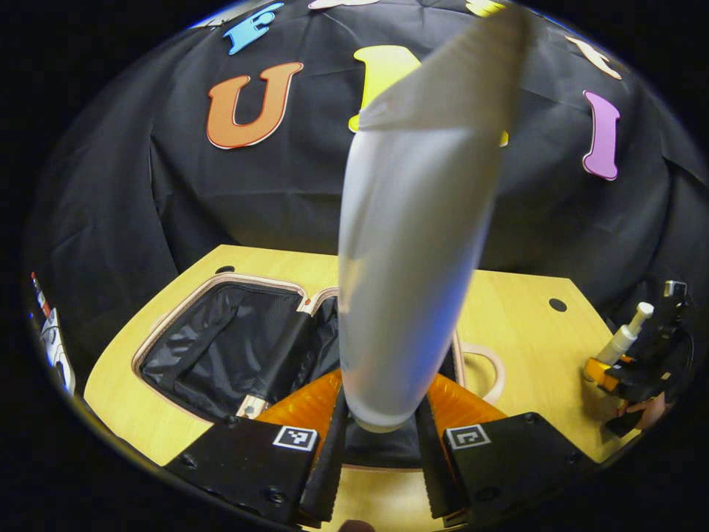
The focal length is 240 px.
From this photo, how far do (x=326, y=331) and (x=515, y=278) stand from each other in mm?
502

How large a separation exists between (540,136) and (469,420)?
24.29 inches

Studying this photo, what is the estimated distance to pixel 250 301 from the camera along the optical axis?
0.379 m

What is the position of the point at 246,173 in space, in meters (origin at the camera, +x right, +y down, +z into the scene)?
(-0.298, -0.279, 0.544)

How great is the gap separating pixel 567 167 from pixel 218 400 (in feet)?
2.714

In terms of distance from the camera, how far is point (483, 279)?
20.70 inches

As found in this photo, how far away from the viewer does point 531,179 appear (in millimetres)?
397

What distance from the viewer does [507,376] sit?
0.277 metres

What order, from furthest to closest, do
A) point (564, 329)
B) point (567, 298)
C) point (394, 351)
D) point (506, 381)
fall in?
1. point (567, 298)
2. point (564, 329)
3. point (506, 381)
4. point (394, 351)

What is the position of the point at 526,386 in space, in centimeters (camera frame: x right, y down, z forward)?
(26.1, 21.7, 24.8)

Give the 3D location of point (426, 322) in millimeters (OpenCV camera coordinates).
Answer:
(21, 19, 66)

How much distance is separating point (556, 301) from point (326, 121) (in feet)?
2.450

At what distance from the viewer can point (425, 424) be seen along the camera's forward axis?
71 mm

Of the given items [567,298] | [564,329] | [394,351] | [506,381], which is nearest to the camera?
[394,351]

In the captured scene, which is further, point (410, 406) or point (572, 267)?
point (572, 267)

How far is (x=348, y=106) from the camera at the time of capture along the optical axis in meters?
0.415

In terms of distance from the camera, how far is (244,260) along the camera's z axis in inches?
23.85

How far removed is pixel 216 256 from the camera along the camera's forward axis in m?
0.624

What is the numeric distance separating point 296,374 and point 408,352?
25.3 cm

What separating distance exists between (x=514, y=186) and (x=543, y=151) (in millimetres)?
137

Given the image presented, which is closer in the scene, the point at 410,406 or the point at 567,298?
the point at 410,406

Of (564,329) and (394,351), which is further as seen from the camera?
(564,329)

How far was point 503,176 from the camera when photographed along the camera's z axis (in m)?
0.415
